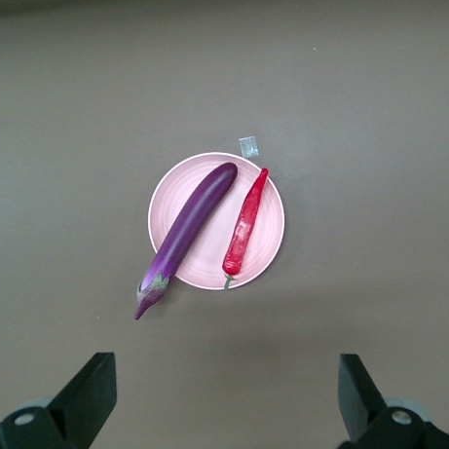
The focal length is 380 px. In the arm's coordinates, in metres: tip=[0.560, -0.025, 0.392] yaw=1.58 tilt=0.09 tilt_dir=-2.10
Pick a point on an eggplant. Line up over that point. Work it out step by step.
Eggplant: at (211, 190)
Spot straight below the gripper: (266, 251)
Error right in the picture ≈ -0.072 m
Error up in the picture ≈ 0.088 m
Picture right, in the arm's axes = (cos(yaw), sin(yaw)) = (cos(1.58), sin(1.58)) = (-0.009, 1.000)
Picture up, in the arm's axes = (-sin(yaw), cos(yaw)) = (-1.000, -0.009)
Move = error right * picture right + error up * picture up = -0.072 * (-0.009, 1.000) + 0.088 * (-1.000, -0.009) = (-0.087, -0.073) m
New position = tip + move = (0.560, -0.025) + (-0.087, -0.073) = (0.473, -0.098) m
Distance to move = sqrt((-0.087)^2 + (-0.073)^2) = 0.114 m
Lined up before moving (within 0.02 m)? 0.114 >= 0.02, so no
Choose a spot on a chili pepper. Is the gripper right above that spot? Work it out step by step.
Chili pepper: at (245, 220)
Spot straight below the gripper: (266, 251)
Error right in the picture ≈ -0.027 m
Error up in the picture ≈ 0.045 m
Picture right, in the arm's axes = (cos(yaw), sin(yaw)) = (cos(1.58), sin(1.58)) = (-0.009, 1.000)
Picture up, in the arm's axes = (-sin(yaw), cos(yaw)) = (-1.000, -0.009)
Move = error right * picture right + error up * picture up = -0.027 * (-0.009, 1.000) + 0.045 * (-1.000, -0.009) = (-0.045, -0.027) m
New position = tip + move = (0.560, -0.025) + (-0.045, -0.027) = (0.515, -0.052) m
Distance to move = sqrt((-0.045)^2 + (-0.027)^2) = 0.052 m
Lined up (within 0.02 m)? 0.052 >= 0.02, so no
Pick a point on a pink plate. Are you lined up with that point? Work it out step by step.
Pink plate: at (201, 269)
Spot straight below the gripper: (266, 251)
Error right in the picture ≈ -0.095 m
Error up in the picture ≈ -0.026 m
Picture right, in the arm's axes = (cos(yaw), sin(yaw)) = (cos(1.58), sin(1.58)) = (-0.009, 1.000)
Picture up, in the arm's axes = (-sin(yaw), cos(yaw)) = (-1.000, -0.009)
Move = error right * picture right + error up * picture up = -0.095 * (-0.009, 1.000) + (-0.026) * (-1.000, -0.009) = (0.027, -0.095) m
New position = tip + move = (0.560, -0.025) + (0.027, -0.095) = (0.587, -0.120) m
Distance to move = sqrt(0.027^2 + (-0.095)^2) = 0.099 m
Lined up (within 0.02 m)? 0.099 >= 0.02, so no
